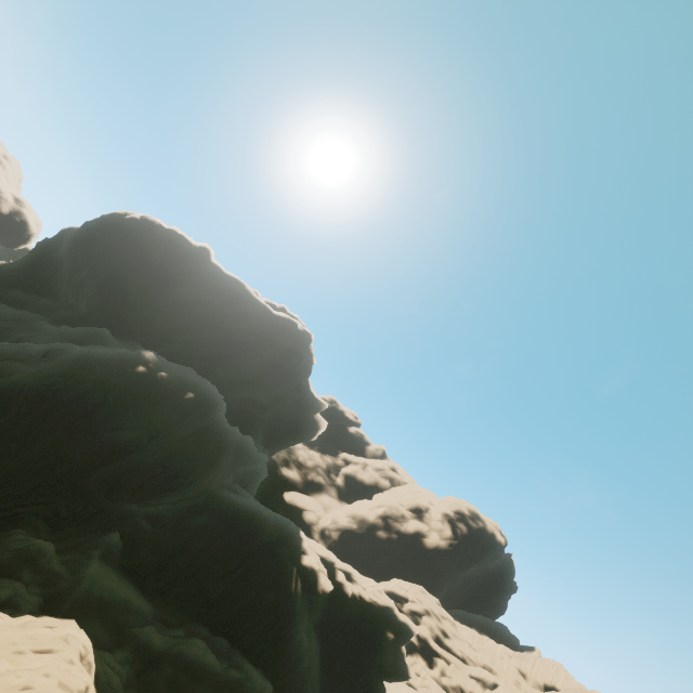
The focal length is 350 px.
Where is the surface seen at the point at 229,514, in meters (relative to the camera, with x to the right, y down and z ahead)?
(-10.39, 14.90, 30.66)

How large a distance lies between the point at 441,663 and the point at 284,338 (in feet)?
173

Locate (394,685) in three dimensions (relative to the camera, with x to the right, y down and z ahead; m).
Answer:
(6.20, 43.69, 44.59)

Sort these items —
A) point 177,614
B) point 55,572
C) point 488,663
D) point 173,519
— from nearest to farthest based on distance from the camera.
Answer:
point 55,572, point 177,614, point 173,519, point 488,663

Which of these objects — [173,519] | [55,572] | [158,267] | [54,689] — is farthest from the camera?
[158,267]

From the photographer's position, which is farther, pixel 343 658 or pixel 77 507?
pixel 343 658

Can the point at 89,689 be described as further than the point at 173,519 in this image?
No

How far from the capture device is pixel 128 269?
4525 centimetres

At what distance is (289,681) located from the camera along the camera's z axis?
2620cm

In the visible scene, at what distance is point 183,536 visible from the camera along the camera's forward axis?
2747cm

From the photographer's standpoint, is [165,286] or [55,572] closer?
[55,572]

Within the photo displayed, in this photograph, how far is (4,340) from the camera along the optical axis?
113ft

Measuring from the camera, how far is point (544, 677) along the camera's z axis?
2103 inches

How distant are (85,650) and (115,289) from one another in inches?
1588

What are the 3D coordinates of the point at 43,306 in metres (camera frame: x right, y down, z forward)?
(-38.19, -4.99, 43.72)

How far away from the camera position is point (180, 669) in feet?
64.8

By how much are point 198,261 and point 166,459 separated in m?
32.4

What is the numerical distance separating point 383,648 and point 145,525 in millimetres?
25540

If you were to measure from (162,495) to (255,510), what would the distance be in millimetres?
7915

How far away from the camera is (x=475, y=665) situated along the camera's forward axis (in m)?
52.4

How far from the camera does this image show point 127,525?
84.0 ft

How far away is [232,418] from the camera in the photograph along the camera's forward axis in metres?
48.2

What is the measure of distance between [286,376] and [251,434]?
34.6ft
